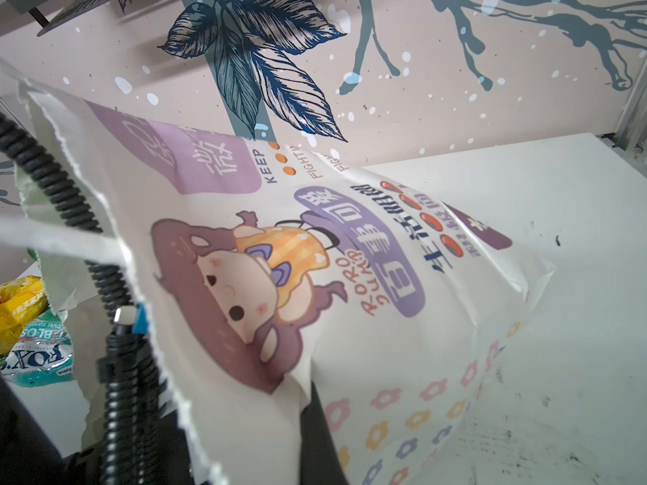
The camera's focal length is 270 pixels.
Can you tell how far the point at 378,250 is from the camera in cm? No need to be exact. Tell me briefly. 14cm from the camera.
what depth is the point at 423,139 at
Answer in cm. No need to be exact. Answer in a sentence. It's about 52cm away.
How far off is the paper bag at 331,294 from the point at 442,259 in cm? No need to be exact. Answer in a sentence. It comes to 8cm.
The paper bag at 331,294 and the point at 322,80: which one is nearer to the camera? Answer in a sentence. The paper bag at 331,294 is nearer the lens.
